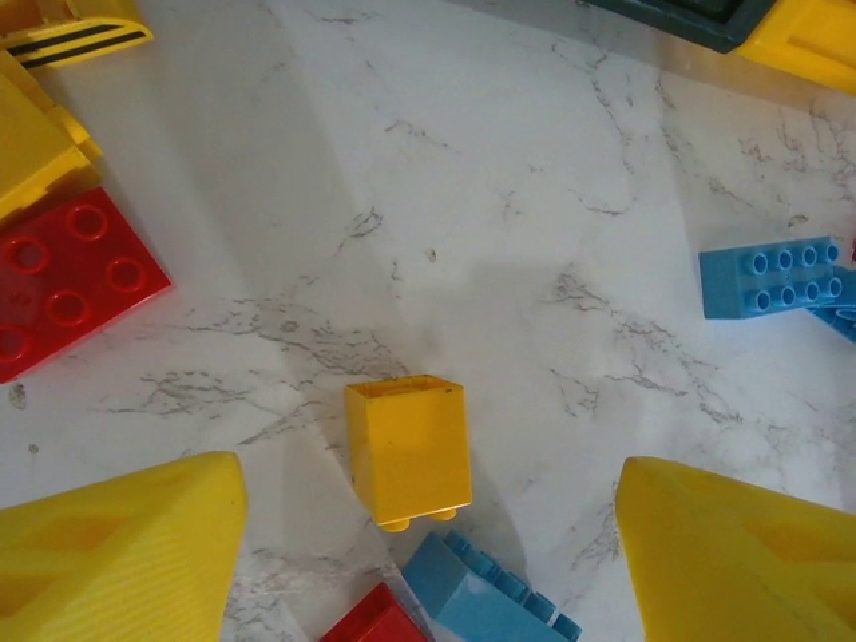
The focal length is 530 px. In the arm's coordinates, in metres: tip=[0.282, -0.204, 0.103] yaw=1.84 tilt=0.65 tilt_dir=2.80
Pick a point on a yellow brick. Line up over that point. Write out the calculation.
Yellow brick: at (408, 448)
Going straight down, the gripper lands at: (327, 404)
Error right in the image ≈ 0.018 m
Error up in the image ≈ -0.009 m
Image right, in the arm's axes = (cos(yaw), sin(yaw)) = (cos(1.84), sin(1.84)) = (-0.266, 0.964)
Image up, in the arm's axes = (-sin(yaw), cos(yaw)) = (-0.964, -0.266)
Move = error right * image right + error up * image up = 0.018 * (-0.266, 0.964) + (-0.009) * (-0.964, -0.266) = (0.004, 0.020) m
Target = tip + move = (0.282, -0.204) + (0.004, 0.020) = (0.286, -0.184) m
Distance to move = sqrt(0.004^2 + 0.020^2) = 0.02040 m
Already lined up (within 0.02 m)? 0.02040 >= 0.02, so no
